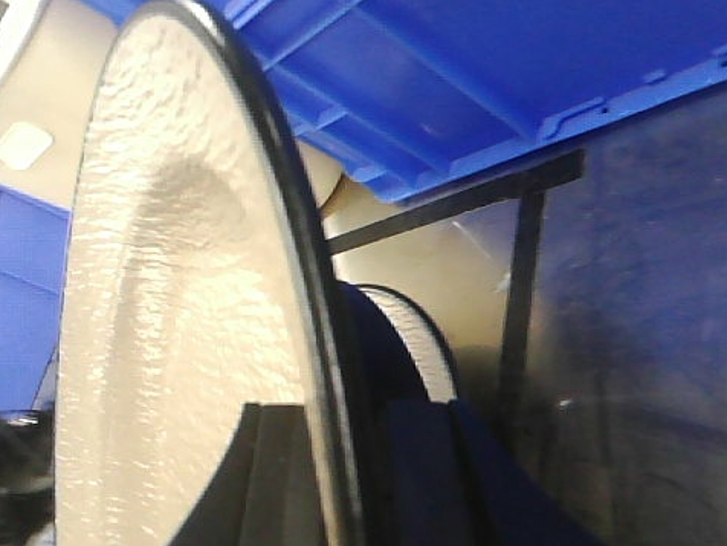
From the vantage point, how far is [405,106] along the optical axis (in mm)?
397

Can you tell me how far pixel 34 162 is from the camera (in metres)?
0.535

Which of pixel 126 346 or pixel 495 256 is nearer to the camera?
pixel 126 346

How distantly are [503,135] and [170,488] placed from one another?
0.270 m

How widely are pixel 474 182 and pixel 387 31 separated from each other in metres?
0.133

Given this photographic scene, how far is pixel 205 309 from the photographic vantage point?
0.636ft

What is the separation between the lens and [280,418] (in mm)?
109

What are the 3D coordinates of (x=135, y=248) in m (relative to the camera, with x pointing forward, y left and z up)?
(0.217, 0.066, 0.007)

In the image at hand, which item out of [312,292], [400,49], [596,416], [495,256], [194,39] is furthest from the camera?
[495,256]

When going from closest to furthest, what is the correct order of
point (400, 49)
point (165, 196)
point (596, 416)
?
point (165, 196), point (596, 416), point (400, 49)

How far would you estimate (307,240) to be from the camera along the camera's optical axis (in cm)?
10.3

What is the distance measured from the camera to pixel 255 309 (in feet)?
0.556

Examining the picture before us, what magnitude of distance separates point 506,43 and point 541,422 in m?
0.170

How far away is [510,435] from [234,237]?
205mm

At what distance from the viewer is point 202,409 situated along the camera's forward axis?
197 millimetres

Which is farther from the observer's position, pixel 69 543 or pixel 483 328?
pixel 483 328

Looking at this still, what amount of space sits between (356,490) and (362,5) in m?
0.277

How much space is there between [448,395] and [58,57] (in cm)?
30.9

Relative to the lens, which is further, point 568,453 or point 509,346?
point 509,346

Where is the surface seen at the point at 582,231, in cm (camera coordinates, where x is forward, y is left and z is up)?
(35.5, -10.2, 1.9)

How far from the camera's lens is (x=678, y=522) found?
265mm

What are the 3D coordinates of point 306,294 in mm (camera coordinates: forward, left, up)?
(101, 8, -3)

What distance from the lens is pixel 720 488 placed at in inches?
10.19
